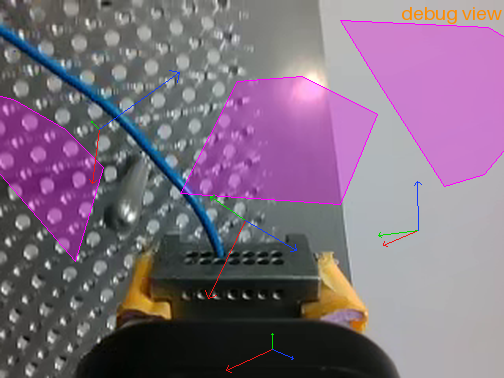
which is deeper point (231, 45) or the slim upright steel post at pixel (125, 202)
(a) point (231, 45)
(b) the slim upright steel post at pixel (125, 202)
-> (a) point (231, 45)
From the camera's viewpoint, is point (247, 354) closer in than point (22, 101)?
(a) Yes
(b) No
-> (a) Yes
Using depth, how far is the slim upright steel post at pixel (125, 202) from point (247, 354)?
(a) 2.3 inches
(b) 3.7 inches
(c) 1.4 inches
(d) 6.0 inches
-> (b) 3.7 inches
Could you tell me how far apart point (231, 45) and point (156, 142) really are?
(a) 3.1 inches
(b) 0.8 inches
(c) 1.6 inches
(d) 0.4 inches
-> (a) 3.1 inches
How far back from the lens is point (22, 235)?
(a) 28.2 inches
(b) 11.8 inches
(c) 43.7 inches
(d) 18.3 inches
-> (b) 11.8 inches
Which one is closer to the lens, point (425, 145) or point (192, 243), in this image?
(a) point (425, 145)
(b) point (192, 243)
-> (b) point (192, 243)
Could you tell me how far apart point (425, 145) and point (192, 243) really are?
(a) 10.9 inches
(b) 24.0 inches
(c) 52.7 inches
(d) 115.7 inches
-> (a) 10.9 inches
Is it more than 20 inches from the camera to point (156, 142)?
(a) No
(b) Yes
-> (a) No
